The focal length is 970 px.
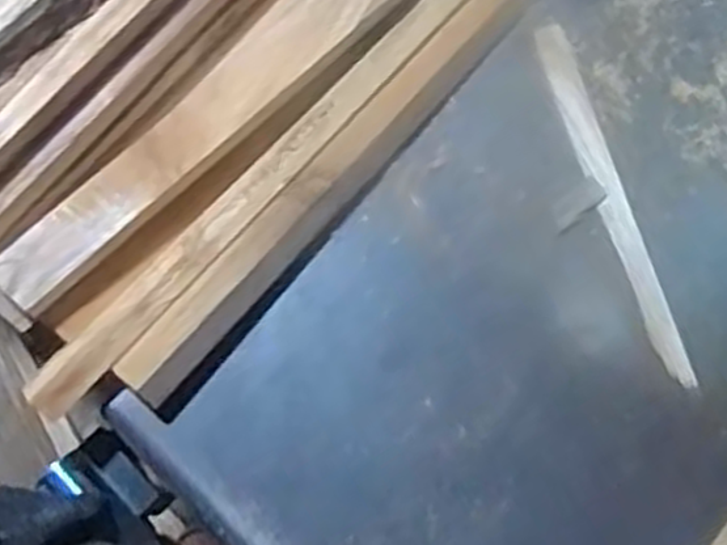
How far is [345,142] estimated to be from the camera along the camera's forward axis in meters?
0.686

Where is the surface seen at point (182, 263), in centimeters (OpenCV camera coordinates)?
(-11.9, -0.8, 65.8)

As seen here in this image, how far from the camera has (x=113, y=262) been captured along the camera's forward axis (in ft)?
2.203

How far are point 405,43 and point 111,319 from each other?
27.9cm

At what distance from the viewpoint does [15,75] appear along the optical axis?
0.634 m

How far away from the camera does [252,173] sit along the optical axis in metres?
0.674

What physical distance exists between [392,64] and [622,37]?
0.599 ft

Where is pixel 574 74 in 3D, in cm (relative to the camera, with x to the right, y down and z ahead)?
(16.0, -15.1, 71.1)

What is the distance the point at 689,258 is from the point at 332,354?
26.8cm

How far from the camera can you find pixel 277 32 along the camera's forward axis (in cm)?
67.7

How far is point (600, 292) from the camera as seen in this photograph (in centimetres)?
66.9

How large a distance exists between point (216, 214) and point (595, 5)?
331 mm

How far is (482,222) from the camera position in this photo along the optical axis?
27.12 inches

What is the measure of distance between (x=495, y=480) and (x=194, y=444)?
0.197 m

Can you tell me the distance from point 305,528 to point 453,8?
37.9cm

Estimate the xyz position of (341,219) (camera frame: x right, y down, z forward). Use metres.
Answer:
(-0.015, -0.039, 0.681)

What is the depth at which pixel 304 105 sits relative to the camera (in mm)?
690

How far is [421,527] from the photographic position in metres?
0.635
